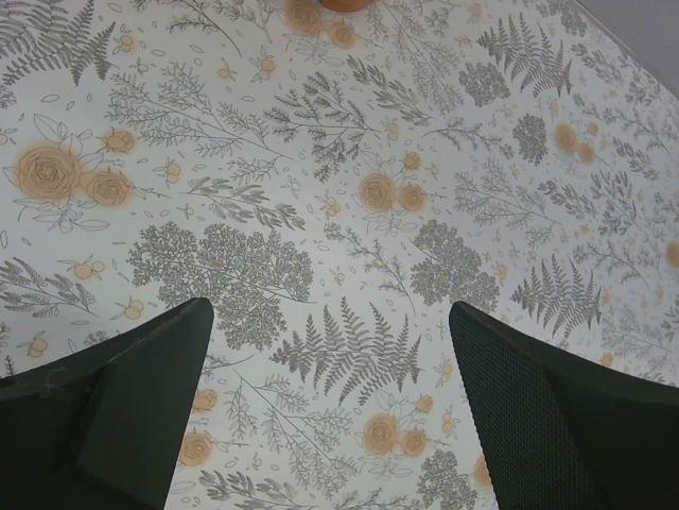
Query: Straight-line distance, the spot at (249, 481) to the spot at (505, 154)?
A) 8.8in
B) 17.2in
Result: B
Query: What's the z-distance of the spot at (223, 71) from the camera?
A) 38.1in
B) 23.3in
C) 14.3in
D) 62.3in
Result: C
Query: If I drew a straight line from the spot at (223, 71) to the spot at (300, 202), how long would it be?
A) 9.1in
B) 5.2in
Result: B
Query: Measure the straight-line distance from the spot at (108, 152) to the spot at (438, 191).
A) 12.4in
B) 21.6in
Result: A
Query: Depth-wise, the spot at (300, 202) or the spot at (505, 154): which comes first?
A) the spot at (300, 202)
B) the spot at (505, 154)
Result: A
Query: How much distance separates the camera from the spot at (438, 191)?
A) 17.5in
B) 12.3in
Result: A
